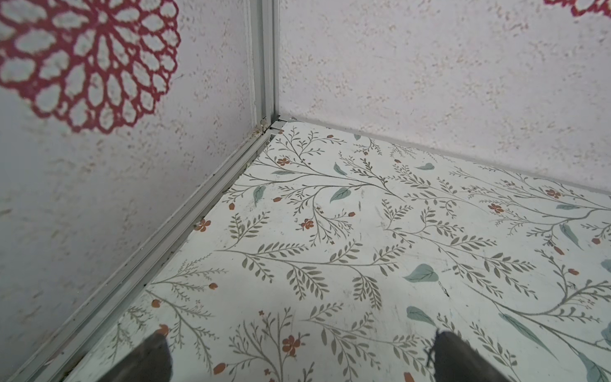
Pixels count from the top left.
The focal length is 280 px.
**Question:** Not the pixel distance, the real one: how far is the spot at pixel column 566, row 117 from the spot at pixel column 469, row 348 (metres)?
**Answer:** Approximately 0.430 m.

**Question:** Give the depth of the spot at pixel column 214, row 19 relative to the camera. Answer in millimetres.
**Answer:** Approximately 343 mm.

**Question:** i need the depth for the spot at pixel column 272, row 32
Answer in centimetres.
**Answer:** Approximately 42.4 cm.

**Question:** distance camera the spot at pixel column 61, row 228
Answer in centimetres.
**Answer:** Approximately 23.4 cm.

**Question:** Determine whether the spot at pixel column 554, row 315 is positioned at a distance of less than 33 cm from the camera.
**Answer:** Yes.

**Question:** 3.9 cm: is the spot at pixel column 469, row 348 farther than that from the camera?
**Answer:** Yes.

